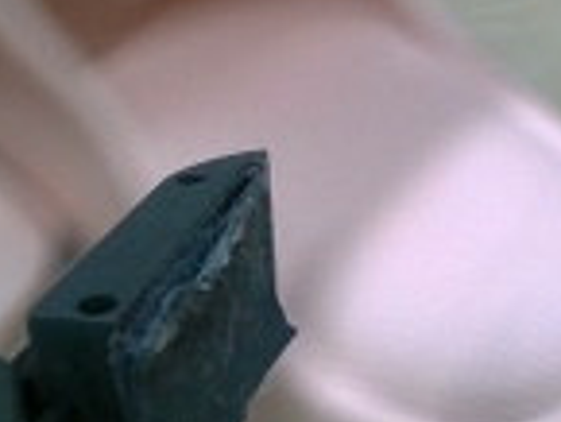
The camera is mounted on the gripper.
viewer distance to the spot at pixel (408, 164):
18cm
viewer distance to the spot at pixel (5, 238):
19cm
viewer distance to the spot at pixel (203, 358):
9cm
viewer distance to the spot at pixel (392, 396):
15cm
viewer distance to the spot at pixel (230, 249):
9cm
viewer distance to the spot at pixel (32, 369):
8cm
